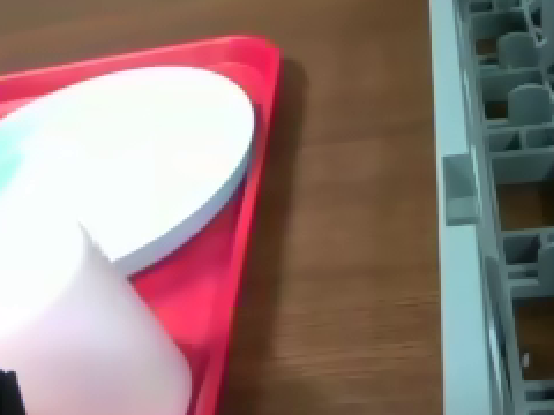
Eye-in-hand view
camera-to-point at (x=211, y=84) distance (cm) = 44.4
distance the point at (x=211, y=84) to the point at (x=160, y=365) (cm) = 20.9
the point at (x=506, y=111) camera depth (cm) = 36.4
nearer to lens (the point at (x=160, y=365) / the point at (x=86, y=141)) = point at (x=160, y=365)
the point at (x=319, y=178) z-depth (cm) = 38.0
